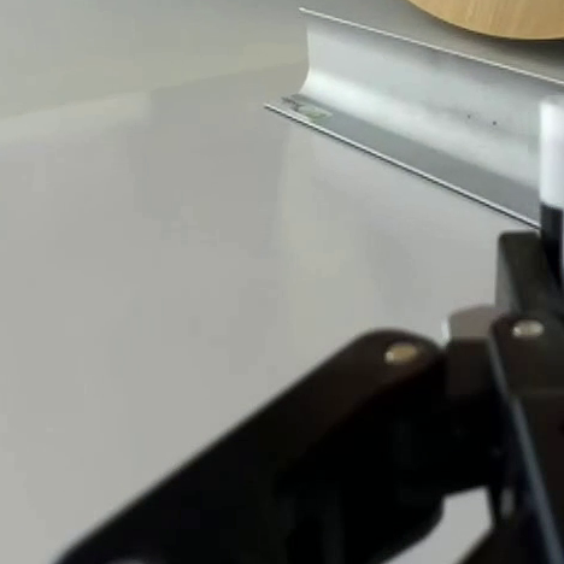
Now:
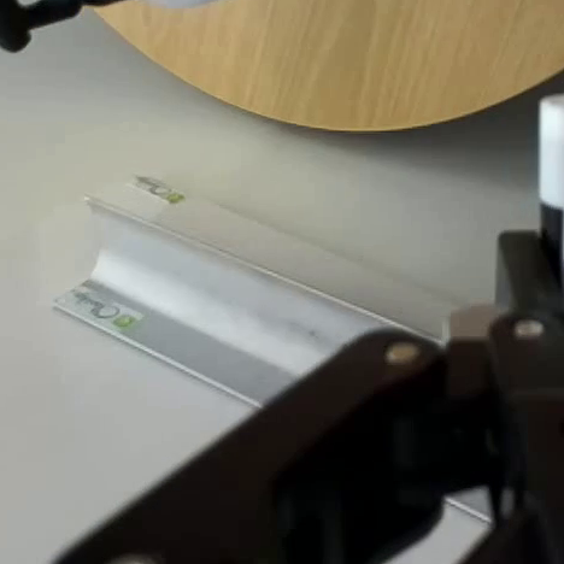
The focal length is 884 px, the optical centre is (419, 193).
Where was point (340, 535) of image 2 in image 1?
on the gripper
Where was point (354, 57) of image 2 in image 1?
out of view
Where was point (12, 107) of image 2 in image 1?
[273, 19]
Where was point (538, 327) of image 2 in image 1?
on the gripper
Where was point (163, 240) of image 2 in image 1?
[356, 40]
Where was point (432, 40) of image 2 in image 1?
out of view
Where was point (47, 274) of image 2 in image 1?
[267, 96]
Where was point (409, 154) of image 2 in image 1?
out of view
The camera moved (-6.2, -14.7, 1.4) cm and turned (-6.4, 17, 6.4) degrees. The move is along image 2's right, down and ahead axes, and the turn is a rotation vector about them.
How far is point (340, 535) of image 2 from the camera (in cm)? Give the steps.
Match in image 1: it moves with the camera, so can't triangulate
Estimated depth ~ 10.8 cm
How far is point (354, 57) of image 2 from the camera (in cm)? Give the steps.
Match in image 1: out of view, so can't triangulate
Estimated depth ~ 60.8 cm
